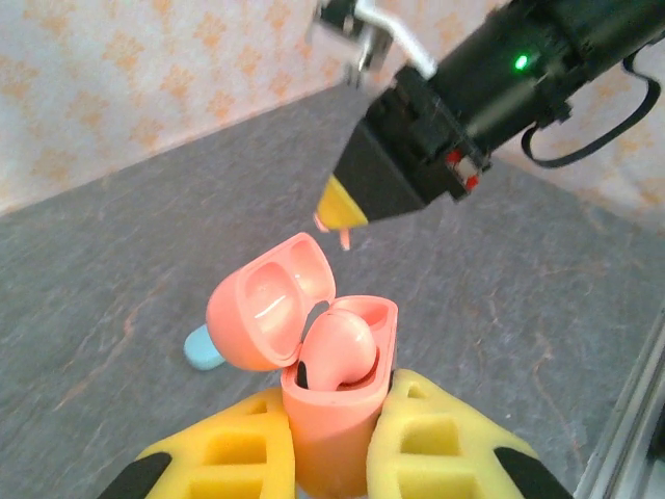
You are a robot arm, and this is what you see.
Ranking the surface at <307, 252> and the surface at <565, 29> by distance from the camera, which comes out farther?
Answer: Between the surface at <307, 252> and the surface at <565, 29>, the one lying at greater depth is the surface at <565, 29>.
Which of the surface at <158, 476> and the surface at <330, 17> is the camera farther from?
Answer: Depth comparison of the surface at <158, 476> and the surface at <330, 17>: the farther is the surface at <330, 17>.
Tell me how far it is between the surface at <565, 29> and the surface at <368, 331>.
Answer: The estimated distance from the surface at <368, 331> to the surface at <565, 29> is 6.8 inches.
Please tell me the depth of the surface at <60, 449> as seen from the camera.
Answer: The z-distance from the camera to the surface at <60, 449> is 14.0 inches.
